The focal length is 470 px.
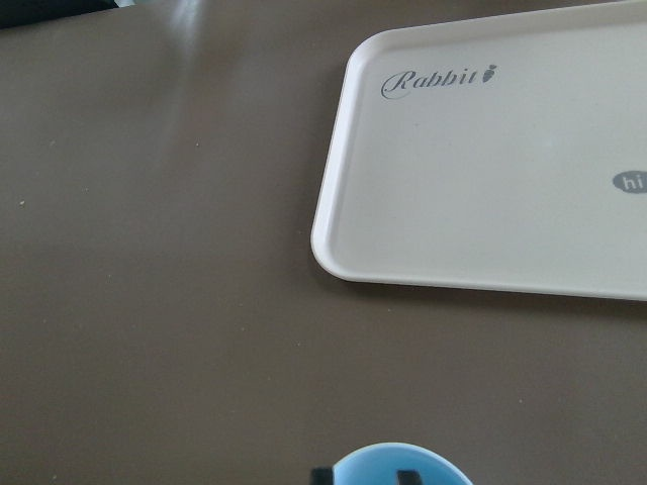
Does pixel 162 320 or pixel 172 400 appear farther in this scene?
pixel 162 320

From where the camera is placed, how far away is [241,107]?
1.389 feet

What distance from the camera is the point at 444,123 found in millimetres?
346

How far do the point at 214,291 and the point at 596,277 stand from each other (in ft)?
0.83

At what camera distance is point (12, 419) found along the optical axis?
1.180 feet

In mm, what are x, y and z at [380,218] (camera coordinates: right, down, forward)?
(39, -16, 330)

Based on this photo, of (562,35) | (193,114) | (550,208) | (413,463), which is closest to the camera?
(413,463)

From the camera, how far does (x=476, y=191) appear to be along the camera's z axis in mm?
315

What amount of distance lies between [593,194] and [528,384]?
0.410ft

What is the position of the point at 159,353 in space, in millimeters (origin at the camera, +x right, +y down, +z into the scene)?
(-121, 82, 343)

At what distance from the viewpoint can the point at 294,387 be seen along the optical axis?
299mm

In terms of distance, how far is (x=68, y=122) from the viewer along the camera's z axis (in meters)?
0.50

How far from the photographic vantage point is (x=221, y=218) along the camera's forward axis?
1.237ft

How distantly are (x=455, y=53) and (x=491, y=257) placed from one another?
17.6cm

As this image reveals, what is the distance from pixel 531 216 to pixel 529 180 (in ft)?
0.09

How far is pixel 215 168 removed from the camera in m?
0.40

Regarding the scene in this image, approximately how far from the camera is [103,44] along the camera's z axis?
54.3cm

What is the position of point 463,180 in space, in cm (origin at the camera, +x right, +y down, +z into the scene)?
(9.5, -4.2, 32.2)

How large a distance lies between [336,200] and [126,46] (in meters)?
0.35

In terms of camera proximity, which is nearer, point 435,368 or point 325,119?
point 435,368

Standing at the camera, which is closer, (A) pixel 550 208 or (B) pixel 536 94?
(A) pixel 550 208

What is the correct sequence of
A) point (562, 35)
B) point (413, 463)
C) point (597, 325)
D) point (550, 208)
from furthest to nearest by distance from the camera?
point (562, 35)
point (550, 208)
point (597, 325)
point (413, 463)

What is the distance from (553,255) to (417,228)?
0.09 metres
